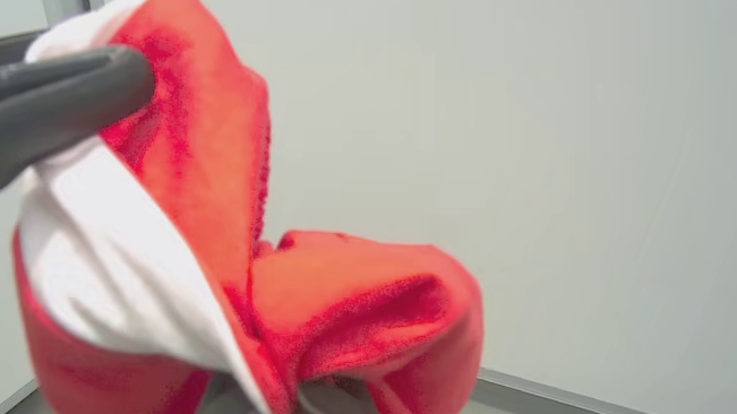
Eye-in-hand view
[request] what is distance of point (642, 163) to the camera
Use cm. Answer in a sentence.
[reply] Along the camera's viewing axis, point (642, 163) is 59.7 centimetres out.
[request] distance from camera to point (623, 249)? Use cm. Answer in a sentence.
[reply] From the viewpoint of this photo, point (623, 249) is 63.2 centimetres away.
[request] Point (96, 293) or point (361, 29), farther from camera? Answer in a sentence.
[reply] Between point (96, 293) and point (361, 29), the one lying at greater depth is point (361, 29).
[request] Point (555, 33) is how far from the camera? Use cm. Answer in a sentence.
[reply] Looking through the camera, point (555, 33) is about 57.8 centimetres away.
[request] Quick check: how far is point (654, 144) from point (555, 33)? Use cm. Answer in a sentence.
[reply] A straight line from point (654, 144) to point (555, 33) would be 14.1 centimetres long.
[request] How far away from the viewer does point (654, 144) sit? Use cm. Answer in a sentence.
[reply] The estimated depth of point (654, 144) from the camera is 58.6 centimetres.
[request] Where along the depth axis is point (617, 62), counting from the camera? Use cm. Answer in a sentence.
[reply] Point (617, 62) has a depth from the camera of 57.1 centimetres.
[request] What's the spatial distance between point (642, 163) and point (96, 293)? Use cm. Answer in a sentence.
[reply] The distance of point (642, 163) from point (96, 293) is about 59.9 centimetres.
